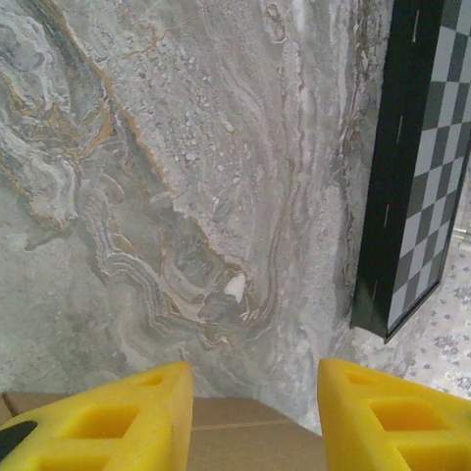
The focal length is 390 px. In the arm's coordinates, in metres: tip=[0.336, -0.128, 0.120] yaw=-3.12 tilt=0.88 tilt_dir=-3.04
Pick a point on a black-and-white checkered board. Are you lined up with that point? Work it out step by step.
Black-and-white checkered board: at (468, 22)
Going straight down, the gripper lands at: (53, 260)
Error right in the picture ≈ 0.365 m
Error up in the picture ≈ 0.115 m
Picture right, in the arm's axes = (cos(yaw), sin(yaw)) = (cos(-3.12), sin(-3.12)) = (-1.000, -0.022)
Picture up, in the arm's axes = (-sin(yaw), cos(yaw)) = (0.022, -1.000)
Move = error right × picture right + error up × picture up = 0.365 × (-1.000, -0.022) + 0.115 × (0.022, -1.000) = (-0.362, -0.123) m
Target = tip + move = (0.336, -0.128) + (-0.362, -0.123) = (-0.026, -0.251) m
Length of the move = √((-0.362)² + (-0.123)²) = 0.382 m
Lined up (within 0.02 m)? 0.382 ≥ 0.02, so no
